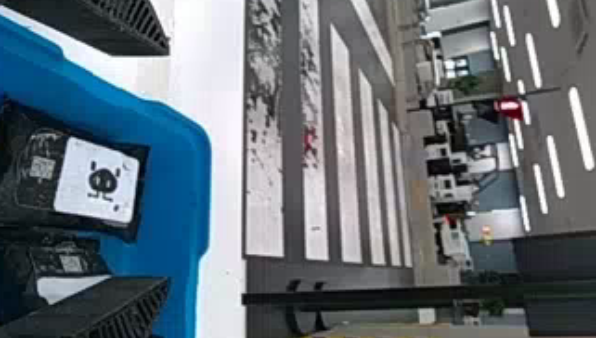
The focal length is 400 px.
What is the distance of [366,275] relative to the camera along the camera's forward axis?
369.4cm

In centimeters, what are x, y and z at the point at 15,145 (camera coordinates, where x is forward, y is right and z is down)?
(27.5, -18.8, -1.6)

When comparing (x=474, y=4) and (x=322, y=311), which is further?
(x=474, y=4)

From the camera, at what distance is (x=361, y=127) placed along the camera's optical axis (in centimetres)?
423.7

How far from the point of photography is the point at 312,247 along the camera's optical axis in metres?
2.69

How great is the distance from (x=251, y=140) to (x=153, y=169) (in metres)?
1.75

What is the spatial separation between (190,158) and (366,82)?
14.974 ft

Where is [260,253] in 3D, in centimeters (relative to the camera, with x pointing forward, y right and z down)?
(206.0, -18.6, 42.9)

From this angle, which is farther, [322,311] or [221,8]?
[322,311]

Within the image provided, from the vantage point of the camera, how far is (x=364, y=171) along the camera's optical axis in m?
4.16

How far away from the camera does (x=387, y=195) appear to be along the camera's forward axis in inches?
196.23

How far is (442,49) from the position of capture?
7.71 meters

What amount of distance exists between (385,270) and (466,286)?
10.215 feet

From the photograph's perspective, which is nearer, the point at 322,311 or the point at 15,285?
the point at 15,285

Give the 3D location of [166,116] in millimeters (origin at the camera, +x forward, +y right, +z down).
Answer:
(355, -115, -46)

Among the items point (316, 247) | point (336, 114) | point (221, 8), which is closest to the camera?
point (221, 8)

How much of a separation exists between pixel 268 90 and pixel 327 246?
122.0 cm

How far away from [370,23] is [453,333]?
434.9cm

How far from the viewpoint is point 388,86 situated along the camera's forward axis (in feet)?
19.89

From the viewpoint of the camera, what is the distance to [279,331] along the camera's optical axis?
211.6 cm

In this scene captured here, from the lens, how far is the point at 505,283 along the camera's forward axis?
1.33 m

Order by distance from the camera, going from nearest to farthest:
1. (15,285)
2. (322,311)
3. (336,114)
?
1. (15,285)
2. (322,311)
3. (336,114)

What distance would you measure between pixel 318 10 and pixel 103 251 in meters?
3.47
